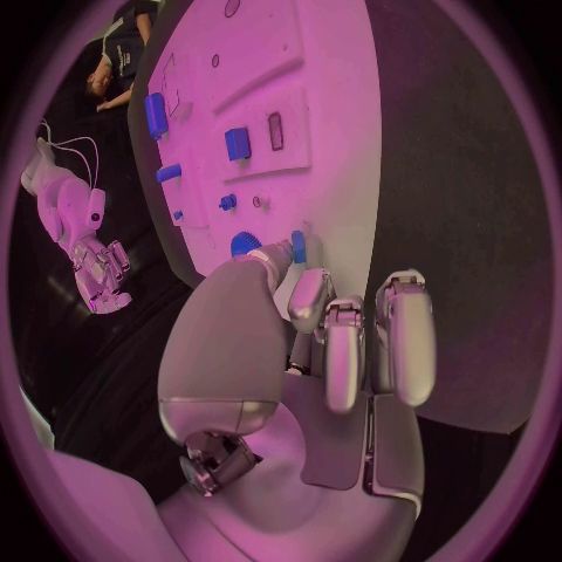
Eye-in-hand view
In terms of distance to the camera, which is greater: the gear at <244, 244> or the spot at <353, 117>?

The gear at <244, 244> is more distant.

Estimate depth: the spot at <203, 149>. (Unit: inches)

It's 6.5 inches away.

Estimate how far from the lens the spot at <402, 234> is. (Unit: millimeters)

It's roughly 98 millimeters from the lens.

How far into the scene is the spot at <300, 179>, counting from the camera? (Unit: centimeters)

The spot at <300, 179> sits about 12.3 centimeters away.

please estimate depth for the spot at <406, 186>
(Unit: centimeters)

Around 8.1 centimeters.

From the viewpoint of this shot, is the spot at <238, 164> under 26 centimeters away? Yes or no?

yes

